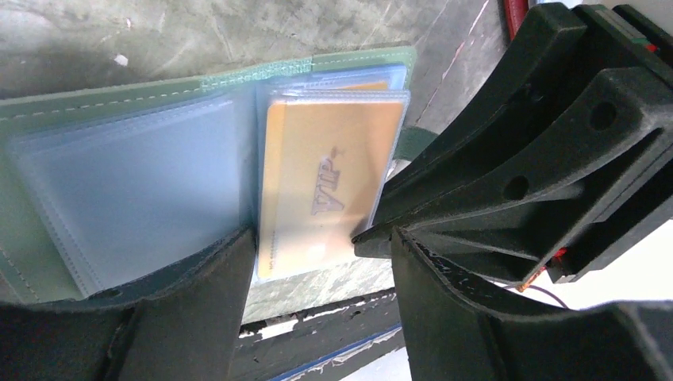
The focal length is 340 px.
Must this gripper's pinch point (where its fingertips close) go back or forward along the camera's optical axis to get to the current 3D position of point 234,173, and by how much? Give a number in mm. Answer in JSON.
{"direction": "back", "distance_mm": 21}

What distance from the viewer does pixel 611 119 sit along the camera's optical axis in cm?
9.4

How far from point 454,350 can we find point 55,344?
6.8cm

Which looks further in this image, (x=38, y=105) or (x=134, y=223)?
(x=134, y=223)

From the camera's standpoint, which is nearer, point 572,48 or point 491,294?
point 491,294

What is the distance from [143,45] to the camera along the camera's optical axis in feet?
0.29

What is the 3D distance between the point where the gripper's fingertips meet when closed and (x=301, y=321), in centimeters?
11.4

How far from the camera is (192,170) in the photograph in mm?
117

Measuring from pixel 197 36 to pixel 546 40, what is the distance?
0.367 feet

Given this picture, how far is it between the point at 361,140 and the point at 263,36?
0.166 ft

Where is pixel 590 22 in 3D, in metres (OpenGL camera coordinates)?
(0.084, 0.056, -0.112)

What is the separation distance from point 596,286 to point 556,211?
698 millimetres

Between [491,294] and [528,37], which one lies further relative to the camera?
[528,37]

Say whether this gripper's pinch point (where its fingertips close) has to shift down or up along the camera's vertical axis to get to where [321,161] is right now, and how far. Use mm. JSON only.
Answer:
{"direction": "up", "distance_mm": 29}

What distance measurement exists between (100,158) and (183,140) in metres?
0.02

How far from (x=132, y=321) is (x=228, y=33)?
8.2cm

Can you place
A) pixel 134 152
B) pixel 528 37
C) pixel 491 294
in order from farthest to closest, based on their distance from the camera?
pixel 528 37 > pixel 134 152 > pixel 491 294

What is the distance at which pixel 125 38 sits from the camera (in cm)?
8.6

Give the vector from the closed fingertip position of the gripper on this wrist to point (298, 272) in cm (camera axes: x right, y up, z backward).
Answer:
(-1.2, -2.2, -1.9)

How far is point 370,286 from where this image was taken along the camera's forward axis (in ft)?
0.94

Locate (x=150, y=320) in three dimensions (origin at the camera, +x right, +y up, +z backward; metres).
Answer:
(-0.036, -0.025, -0.066)

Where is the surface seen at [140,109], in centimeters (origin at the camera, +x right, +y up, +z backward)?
(-5.6, 2.4, -9.7)

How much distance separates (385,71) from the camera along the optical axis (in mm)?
152

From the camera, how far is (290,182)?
133 mm

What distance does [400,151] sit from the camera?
0.20 metres

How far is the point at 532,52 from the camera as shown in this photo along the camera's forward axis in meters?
0.12

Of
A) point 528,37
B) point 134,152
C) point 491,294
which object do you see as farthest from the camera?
point 528,37
